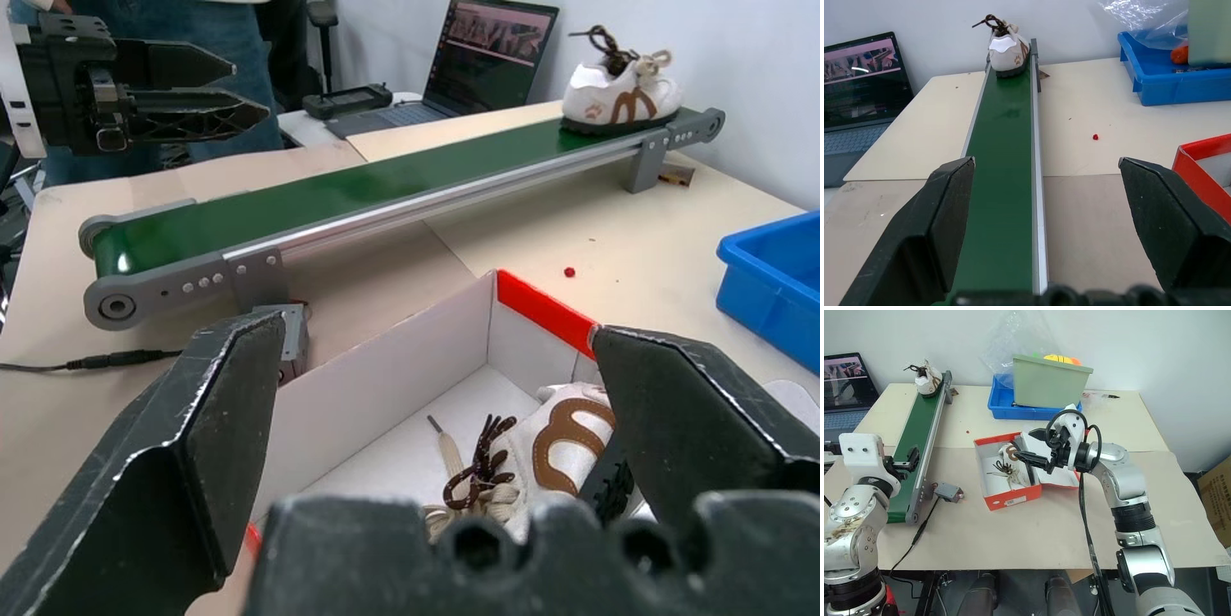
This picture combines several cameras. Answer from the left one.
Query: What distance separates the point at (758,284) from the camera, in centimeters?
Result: That's 37.4 centimeters.
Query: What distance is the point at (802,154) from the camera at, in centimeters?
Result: It's roughly 55.2 centimeters from the lens.
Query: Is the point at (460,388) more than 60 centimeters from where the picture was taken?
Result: Nope.
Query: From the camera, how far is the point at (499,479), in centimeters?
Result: I'd estimate 25.5 centimeters.
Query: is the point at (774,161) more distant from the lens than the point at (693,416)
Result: Yep.
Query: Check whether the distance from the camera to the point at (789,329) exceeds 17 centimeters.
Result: Yep.
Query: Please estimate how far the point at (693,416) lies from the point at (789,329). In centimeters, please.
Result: ~38.0 centimeters
